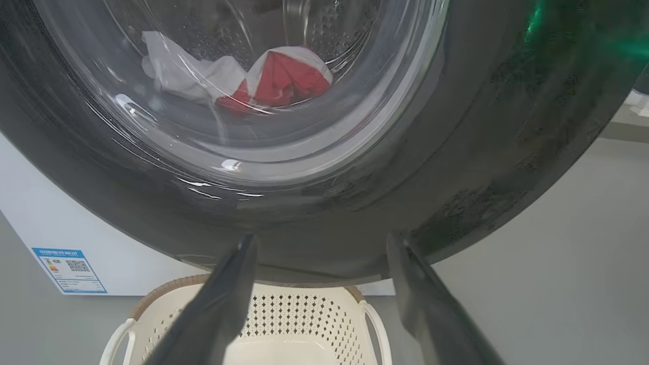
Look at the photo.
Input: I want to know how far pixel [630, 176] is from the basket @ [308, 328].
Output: About 112.7 cm, straight-line.
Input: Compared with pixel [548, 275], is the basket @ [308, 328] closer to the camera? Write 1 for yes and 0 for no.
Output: 1
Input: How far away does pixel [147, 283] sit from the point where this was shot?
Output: 50.0 cm from the camera.
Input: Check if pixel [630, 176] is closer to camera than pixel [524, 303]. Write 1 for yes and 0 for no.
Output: 0
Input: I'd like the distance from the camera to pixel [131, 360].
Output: 35.8 cm, roughly.
